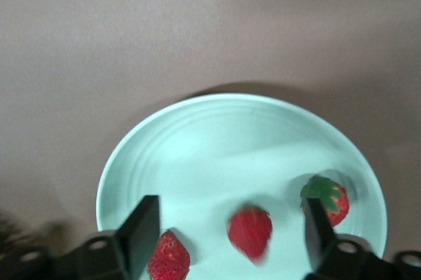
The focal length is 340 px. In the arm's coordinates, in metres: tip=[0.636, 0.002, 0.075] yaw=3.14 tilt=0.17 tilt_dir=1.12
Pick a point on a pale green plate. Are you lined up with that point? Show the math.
Pale green plate: pixel (234, 136)
Going straight down, the gripper lands at: (246, 161)
Error right in the image ≈ -0.008 m
Error up in the image ≈ 0.019 m
Image right, in the arm's axes = (cos(yaw), sin(yaw)) = (cos(3.14), sin(3.14)) = (-1.000, 0.002)
Image up, in the arm's axes = (-sin(yaw), cos(yaw)) = (-0.002, -1.000)
Move = error right × image right + error up × image up = -0.008 × (-1.000, 0.002) + 0.019 × (-0.002, -1.000) = (0.008, -0.019) m
New position = tip + move = (0.636, 0.002) + (0.008, -0.019) = (0.644, -0.017) m
Length of the move = √(0.008² + (-0.019)²) = 0.021 m
Lined up (within 0.02 m)? 0.021 ≥ 0.02, so no
